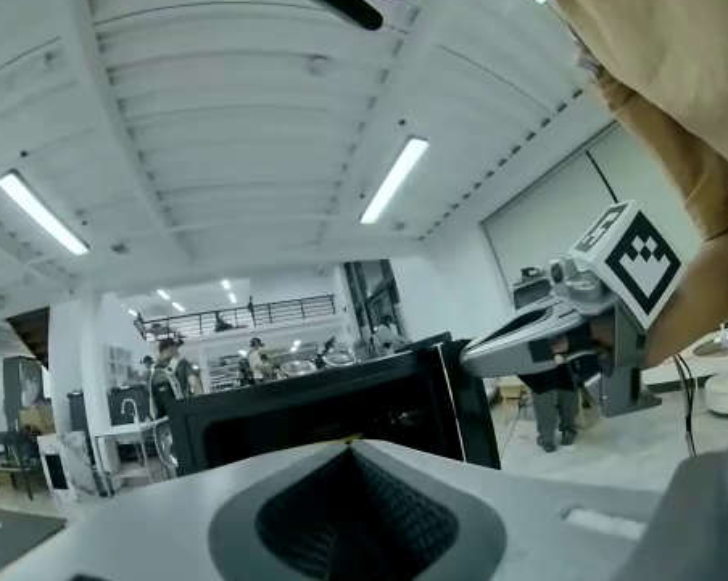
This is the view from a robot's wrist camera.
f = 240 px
1. Identify whichever of the surface at <282, 255> and the surface at <508, 140> lies farther from the camera.
The surface at <282, 255>
2. Find the depth of the surface at <424, 142>.
About 1.92 meters
3. please estimate depth for the surface at <174, 211>
About 2.24 meters
4. The surface at <456, 132> is how far from the camera?
About 2.30 meters
5. Say the depth of the surface at <206, 229>.
About 2.73 meters
6. Any idea how far the surface at <282, 255> is from the surface at <174, 211>?
About 1.67 meters
7. the depth at the surface at <545, 201>?
About 2.87 meters
8. Straight-line distance, the surface at <424, 142> to the surface at <456, 132>?
About 0.73 meters
